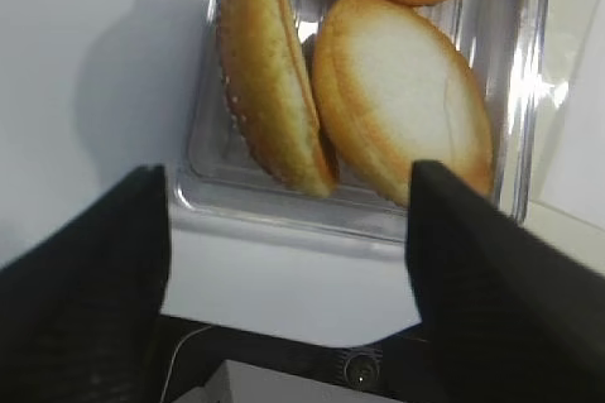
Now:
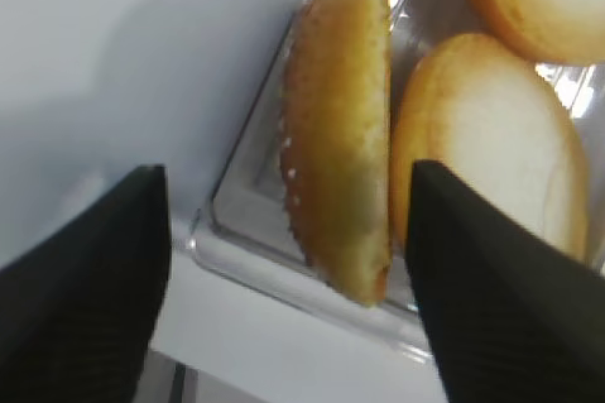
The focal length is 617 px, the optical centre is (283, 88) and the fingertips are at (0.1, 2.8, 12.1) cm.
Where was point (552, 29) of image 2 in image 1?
out of view
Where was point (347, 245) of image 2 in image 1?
[296, 153]
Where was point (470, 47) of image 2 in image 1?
[354, 1]
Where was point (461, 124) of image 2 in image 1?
[358, 53]
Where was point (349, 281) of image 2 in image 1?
[301, 174]
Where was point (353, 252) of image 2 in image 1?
[301, 156]
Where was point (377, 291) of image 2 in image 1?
[325, 179]
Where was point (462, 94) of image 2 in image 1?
[354, 32]
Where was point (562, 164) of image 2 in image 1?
[454, 76]
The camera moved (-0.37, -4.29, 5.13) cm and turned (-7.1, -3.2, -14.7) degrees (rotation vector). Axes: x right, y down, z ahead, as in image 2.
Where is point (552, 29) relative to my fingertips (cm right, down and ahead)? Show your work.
Same point in image 1: out of view, so can't triangulate
Depth by eye ≈ 19.9 cm
Right of the camera = (x - centre x) · depth / focal length = (552 - 283) · 19.9 / 617 = 8.7 cm
Down from the camera = (y - centre y) · depth / focal length = (29 - 88) · 19.9 / 617 = -1.9 cm
From the fingertips = (right, down, depth) - fingertips = (8.7, -1.9, 19.9) - (0.1, 2.8, 12.1) = (8.6, -4.7, 7.8) cm
Between the fingers? no
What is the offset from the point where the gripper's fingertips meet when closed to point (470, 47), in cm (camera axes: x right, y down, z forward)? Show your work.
Same point in image 1: (354, 1)
Lens distortion: small
Without the rotation = (354, 1) rotated by (7.1, 3.2, 14.7) degrees = (421, -53)
Parallax in y = -53 - 47 = -100 px
Pixels from centre = -53 - 88 = -141 px
Depth = (focal length · move down - pixels from centre · move ahead) / parallax = (617 · (-4.29) - (-141) · 5.13) / (-100) = (-2646.93 - (-723.33)) / (-100) = -1923.6 / (-100) = 19.2 cm
Right of the camera = (x - centre x) · depth / focal length = (470 - 283) · 19.2 / 617 = 5.8 cm
Down from the camera = (y - centre y) · depth / focal length = (47 - 88) · 19.2 / 617 = -1.3 cm
From the fingertips = (right, down, depth) - fingertips = (5.8, -1.3, 19.2) - (0.1, 2.8, 12.1) = (5.7, -4.1, 7.1) cm
Between the fingers? no
